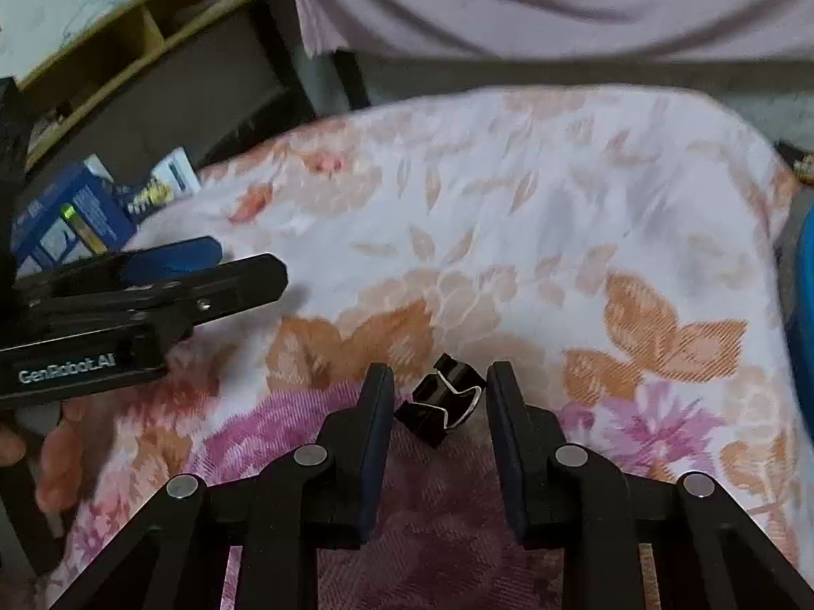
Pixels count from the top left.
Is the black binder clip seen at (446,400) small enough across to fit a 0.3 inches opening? No
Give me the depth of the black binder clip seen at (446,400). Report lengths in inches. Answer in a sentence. The distance from the camera to the black binder clip seen at (446,400) comes out to 4.6 inches.
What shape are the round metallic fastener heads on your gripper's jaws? Circular discs
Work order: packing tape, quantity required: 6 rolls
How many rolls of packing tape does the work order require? The work order requires 6 rolls of packing tape.
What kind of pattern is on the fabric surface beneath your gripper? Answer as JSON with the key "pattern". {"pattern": "floral, with flowers and leaves on a pale background"}
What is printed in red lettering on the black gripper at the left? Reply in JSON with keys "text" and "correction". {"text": "GenRobot.AI", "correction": "The lettering is white, not red."}
